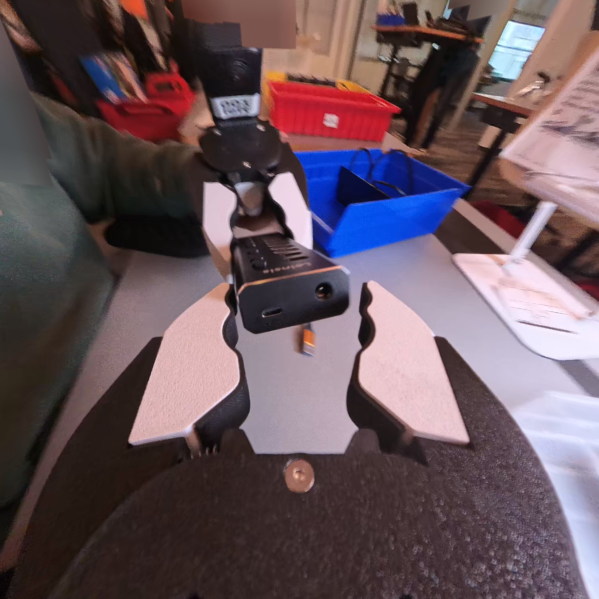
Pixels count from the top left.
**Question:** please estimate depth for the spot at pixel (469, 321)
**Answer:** Roughly 366 mm.

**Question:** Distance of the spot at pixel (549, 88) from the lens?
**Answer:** Looks like 1739 mm.

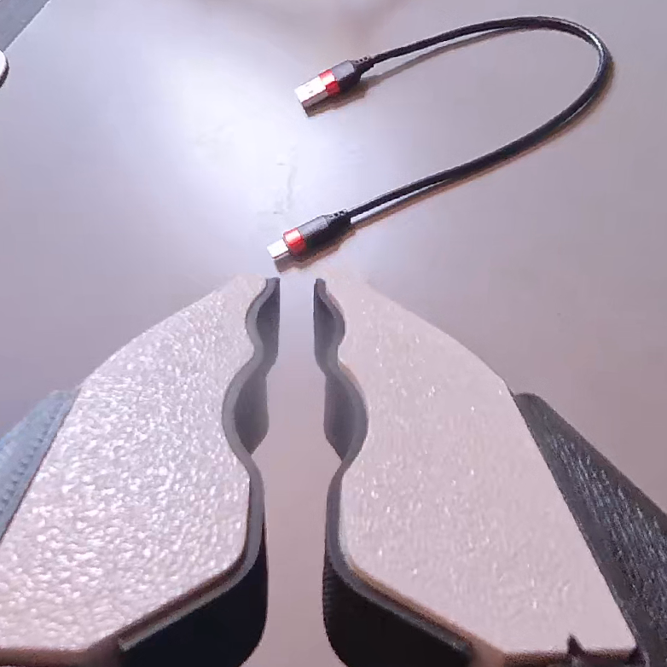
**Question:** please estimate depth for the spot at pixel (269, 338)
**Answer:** Roughly 123 mm.

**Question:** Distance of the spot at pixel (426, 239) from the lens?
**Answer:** Looks like 251 mm.

